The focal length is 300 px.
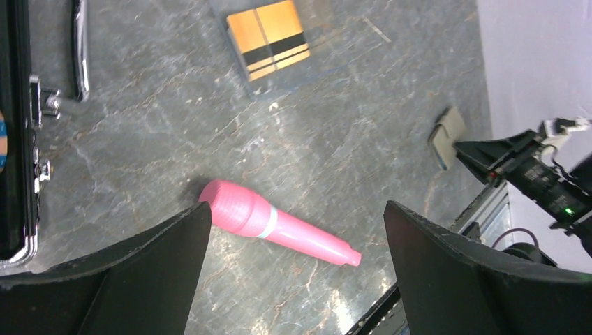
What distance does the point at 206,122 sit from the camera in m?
0.291

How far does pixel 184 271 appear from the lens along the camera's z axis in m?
0.113

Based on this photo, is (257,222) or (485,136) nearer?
(257,222)

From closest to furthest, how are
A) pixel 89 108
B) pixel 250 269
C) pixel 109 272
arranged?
1. pixel 109 272
2. pixel 89 108
3. pixel 250 269

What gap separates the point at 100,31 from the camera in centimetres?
23.5

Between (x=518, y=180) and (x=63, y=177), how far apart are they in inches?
24.06

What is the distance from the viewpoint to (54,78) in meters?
0.217

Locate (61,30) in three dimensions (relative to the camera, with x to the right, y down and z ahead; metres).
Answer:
(-0.175, -0.101, 0.219)

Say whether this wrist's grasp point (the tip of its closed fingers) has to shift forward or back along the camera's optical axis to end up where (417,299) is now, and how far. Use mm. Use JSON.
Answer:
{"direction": "back", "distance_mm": 42}

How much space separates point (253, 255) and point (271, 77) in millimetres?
196

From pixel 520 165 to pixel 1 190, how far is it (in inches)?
24.80

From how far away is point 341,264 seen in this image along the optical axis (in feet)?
1.251

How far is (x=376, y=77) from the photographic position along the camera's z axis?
445 mm

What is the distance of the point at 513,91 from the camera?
685mm

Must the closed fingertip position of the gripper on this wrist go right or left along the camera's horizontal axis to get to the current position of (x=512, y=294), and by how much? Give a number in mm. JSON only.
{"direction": "right", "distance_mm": 44}

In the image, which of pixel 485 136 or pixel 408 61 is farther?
pixel 485 136

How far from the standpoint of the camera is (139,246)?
0.089 meters

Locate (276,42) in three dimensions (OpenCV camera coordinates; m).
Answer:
(-0.026, -0.134, 0.322)

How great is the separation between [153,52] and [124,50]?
0.022 meters

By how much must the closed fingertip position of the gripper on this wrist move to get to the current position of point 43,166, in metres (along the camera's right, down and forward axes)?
(-0.162, -0.020, 0.041)

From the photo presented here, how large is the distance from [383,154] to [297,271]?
219mm

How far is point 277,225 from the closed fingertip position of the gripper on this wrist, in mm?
158

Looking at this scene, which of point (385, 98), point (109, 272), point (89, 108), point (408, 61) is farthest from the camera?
point (408, 61)

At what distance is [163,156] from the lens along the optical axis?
268 mm

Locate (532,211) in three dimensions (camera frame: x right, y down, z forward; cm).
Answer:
(60.0, 11.1, 77.7)

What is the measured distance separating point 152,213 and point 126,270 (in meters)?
0.209
